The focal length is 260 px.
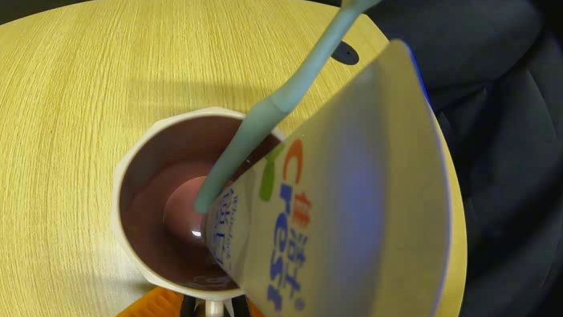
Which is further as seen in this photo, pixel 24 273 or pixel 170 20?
pixel 170 20

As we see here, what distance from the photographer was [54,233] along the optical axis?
166 millimetres

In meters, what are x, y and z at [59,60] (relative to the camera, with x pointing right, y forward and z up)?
(-0.281, 0.224, 0.162)

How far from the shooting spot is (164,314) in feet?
0.24

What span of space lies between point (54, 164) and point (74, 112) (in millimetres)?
71

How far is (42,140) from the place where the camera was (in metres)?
0.19

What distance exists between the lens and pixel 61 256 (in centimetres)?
16.0

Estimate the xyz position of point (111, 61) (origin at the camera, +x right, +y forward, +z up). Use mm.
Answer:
(-199, 247, 144)

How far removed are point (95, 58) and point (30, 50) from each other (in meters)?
0.14

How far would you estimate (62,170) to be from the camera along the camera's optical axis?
0.19 metres

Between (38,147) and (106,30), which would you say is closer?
(38,147)

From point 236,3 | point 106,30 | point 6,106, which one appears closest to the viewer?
point 6,106

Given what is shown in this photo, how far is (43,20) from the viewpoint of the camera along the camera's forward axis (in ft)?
0.76

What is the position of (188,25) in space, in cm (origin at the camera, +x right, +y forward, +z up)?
(-11.7, 30.1, 21.7)

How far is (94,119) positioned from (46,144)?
0.07 m

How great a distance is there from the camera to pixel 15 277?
12.7 cm

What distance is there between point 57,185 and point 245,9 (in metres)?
0.39

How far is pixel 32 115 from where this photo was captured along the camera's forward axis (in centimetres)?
19.2

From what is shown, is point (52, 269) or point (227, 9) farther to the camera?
point (227, 9)

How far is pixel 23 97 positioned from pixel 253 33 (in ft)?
1.09

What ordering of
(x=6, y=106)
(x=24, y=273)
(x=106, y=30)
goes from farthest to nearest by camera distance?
(x=106, y=30), (x=6, y=106), (x=24, y=273)

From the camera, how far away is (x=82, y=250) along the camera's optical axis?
0.17m

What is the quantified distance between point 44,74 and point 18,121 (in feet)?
0.27
